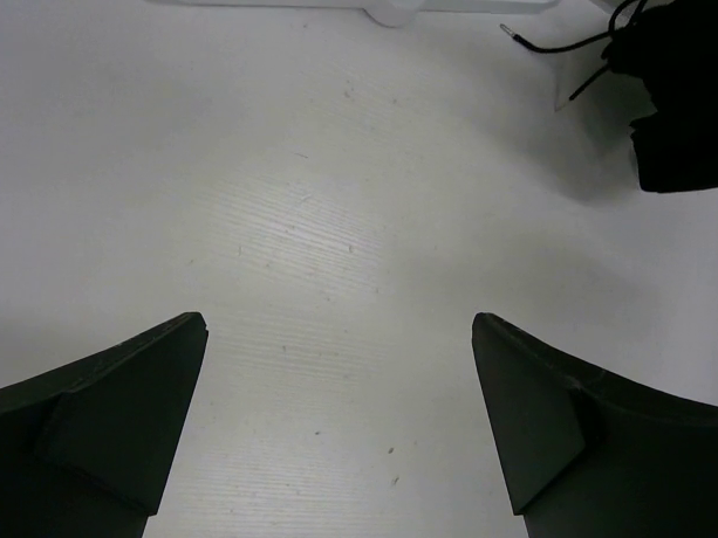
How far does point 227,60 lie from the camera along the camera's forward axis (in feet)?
1.076

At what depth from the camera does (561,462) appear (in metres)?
0.086

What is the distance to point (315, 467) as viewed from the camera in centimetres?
35.5

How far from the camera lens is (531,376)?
0.328 ft

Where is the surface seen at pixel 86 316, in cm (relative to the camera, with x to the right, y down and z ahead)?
(-17.4, 3.0, 29.1)

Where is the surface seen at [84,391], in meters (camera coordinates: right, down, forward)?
(-0.051, 0.023, 0.084)

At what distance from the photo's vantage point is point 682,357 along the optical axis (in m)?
0.556

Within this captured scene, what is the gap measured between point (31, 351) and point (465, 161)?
359 millimetres

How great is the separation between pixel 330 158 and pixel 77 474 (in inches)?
12.07

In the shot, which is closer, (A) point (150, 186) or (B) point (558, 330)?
(A) point (150, 186)

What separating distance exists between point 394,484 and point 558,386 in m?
0.339

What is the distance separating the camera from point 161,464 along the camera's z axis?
11.6 cm

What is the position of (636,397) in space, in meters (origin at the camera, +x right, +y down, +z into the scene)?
(0.048, 0.022, 0.079)

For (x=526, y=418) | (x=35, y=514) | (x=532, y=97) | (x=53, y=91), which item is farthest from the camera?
(x=532, y=97)

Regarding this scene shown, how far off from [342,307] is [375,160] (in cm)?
12.3

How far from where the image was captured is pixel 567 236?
470 mm

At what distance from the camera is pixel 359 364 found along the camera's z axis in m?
0.370

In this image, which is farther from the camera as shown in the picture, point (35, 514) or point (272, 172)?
point (272, 172)

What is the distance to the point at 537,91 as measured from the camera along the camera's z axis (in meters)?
0.453

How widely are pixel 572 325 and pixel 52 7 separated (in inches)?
19.87

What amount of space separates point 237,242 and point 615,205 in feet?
1.354

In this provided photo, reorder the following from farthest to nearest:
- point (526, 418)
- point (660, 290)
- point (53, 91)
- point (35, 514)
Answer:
point (660, 290)
point (53, 91)
point (526, 418)
point (35, 514)

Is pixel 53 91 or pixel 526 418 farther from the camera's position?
pixel 53 91
